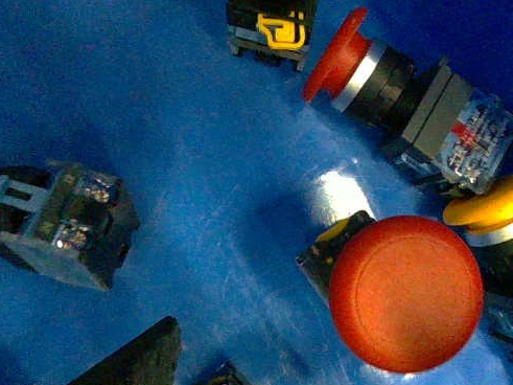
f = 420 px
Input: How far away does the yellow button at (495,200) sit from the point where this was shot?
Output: Estimated at 14.2 cm.
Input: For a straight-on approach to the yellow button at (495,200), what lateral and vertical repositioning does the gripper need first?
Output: 5.4 cm to the right and 1.2 cm up.
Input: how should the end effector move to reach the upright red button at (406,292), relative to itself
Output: Travel 1.2 cm to the right, 1.5 cm up and 0.3 cm back.
